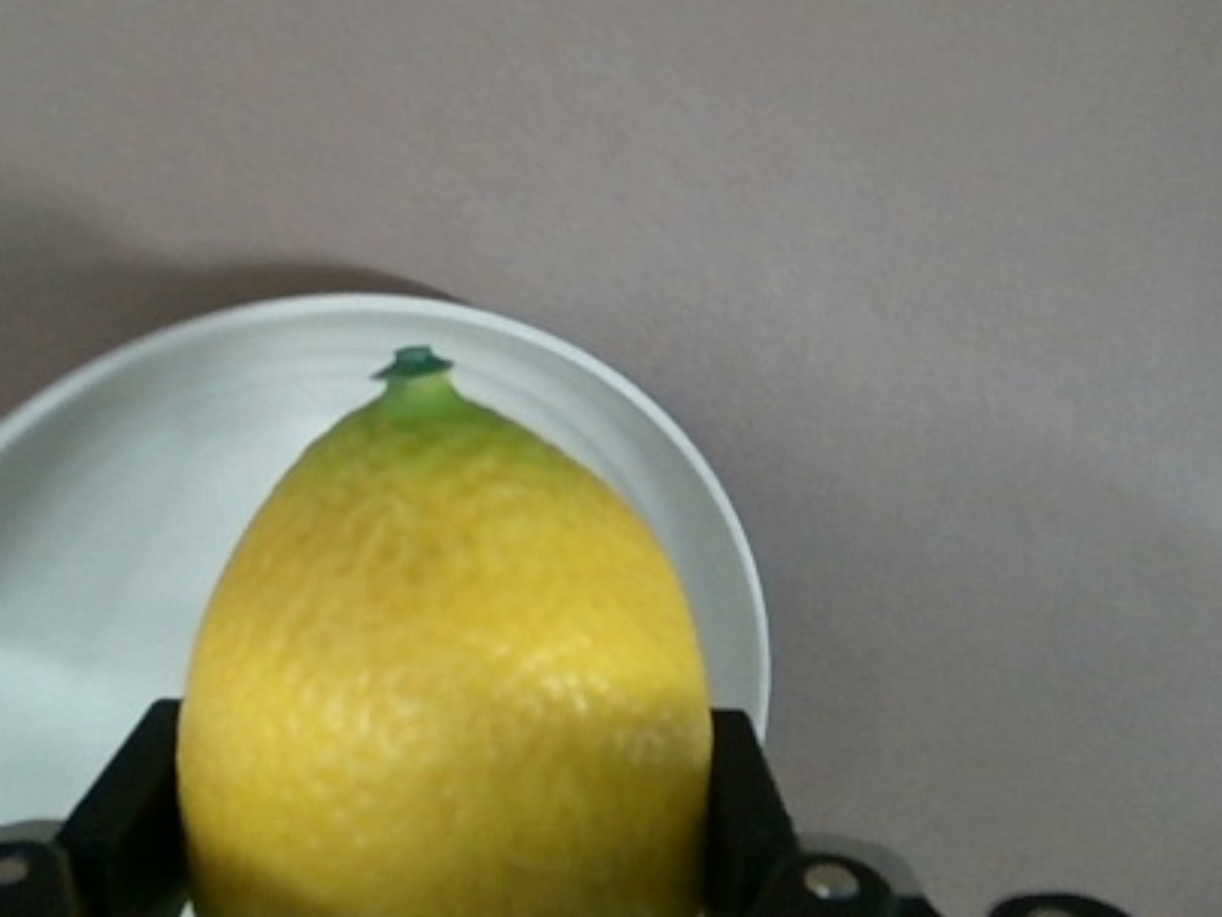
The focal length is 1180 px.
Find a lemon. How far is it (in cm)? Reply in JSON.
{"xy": [443, 721], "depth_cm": 11.1}
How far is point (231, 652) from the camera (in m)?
0.122
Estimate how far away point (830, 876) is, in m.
0.113
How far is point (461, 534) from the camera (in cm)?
12.0
